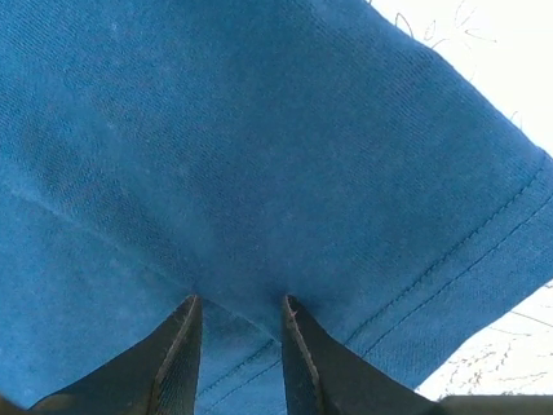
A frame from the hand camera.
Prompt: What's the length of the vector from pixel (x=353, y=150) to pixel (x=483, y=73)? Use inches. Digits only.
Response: 1.4

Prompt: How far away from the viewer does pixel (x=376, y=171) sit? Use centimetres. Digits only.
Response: 12.6

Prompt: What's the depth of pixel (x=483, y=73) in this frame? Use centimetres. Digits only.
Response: 12.3

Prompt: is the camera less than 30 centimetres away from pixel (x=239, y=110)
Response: Yes

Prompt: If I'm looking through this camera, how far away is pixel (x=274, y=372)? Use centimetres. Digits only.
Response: 16.5

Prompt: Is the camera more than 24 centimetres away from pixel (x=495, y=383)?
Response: No

